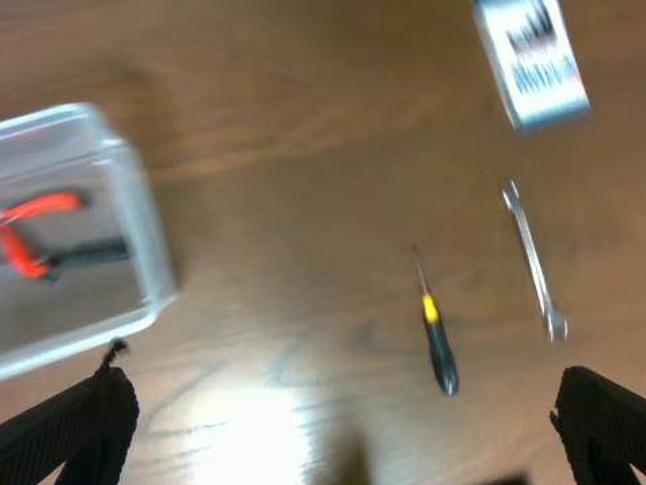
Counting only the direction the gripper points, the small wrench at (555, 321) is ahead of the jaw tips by 31.3 cm.
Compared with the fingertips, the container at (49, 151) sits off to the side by 28.2 cm left.
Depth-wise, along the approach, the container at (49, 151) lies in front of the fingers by 34.2 cm.
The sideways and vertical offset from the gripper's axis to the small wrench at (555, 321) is 22.1 cm right and 19.4 cm down.
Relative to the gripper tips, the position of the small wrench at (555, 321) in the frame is higher.
